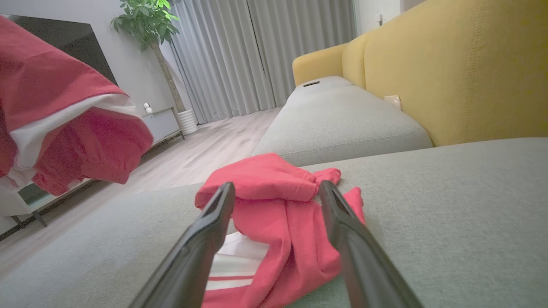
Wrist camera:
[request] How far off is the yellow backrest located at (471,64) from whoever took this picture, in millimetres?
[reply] 436
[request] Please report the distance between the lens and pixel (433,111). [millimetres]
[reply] 583
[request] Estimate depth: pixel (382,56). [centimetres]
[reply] 99.5
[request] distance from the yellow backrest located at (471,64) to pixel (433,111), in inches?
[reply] 6.3
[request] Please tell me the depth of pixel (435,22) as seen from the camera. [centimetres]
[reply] 52.5
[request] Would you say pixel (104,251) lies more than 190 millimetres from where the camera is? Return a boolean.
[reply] True
